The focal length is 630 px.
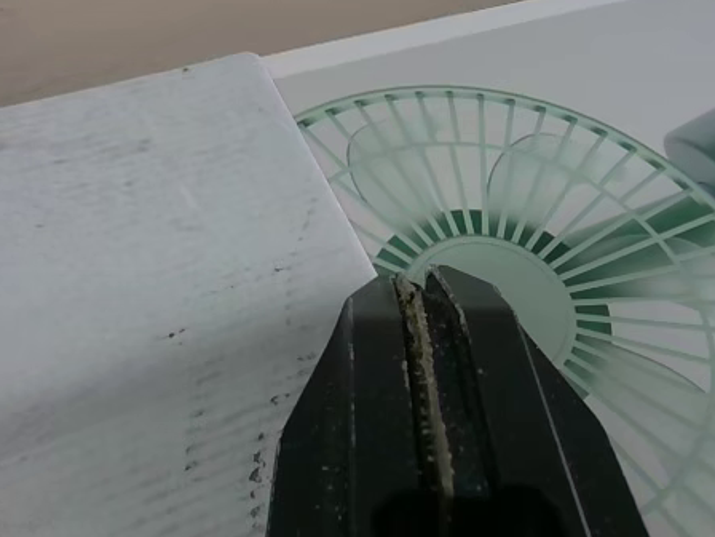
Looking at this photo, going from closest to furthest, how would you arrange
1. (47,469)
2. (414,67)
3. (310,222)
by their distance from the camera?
(47,469) → (310,222) → (414,67)

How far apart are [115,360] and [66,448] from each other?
0.52 inches

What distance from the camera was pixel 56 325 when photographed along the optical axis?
94 millimetres

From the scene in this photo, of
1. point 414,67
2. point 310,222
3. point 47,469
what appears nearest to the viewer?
point 47,469

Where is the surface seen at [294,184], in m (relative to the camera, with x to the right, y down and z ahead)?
(-0.011, -0.015, 0.112)

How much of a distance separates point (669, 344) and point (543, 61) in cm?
7.5

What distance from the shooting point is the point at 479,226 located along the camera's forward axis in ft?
0.393

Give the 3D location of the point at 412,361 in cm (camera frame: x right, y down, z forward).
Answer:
(0.6, 1.1, 7.4)

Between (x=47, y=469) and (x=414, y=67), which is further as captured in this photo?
(x=414, y=67)

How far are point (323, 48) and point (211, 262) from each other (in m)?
0.065

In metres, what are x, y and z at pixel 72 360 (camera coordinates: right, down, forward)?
(-0.041, 0.013, 0.092)

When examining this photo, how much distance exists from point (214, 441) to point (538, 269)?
0.211 feet

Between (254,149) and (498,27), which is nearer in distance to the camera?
(254,149)

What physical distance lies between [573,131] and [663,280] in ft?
0.124

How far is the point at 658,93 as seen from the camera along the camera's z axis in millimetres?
141

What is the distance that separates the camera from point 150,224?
0.106 meters

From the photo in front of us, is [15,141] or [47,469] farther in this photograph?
[15,141]

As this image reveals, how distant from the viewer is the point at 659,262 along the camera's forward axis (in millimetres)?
115

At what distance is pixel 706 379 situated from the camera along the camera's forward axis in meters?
0.098

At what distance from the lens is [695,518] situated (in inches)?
3.38

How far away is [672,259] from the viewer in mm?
115

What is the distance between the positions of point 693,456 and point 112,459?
8.2 cm

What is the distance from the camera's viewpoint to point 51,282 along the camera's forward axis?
0.098 meters
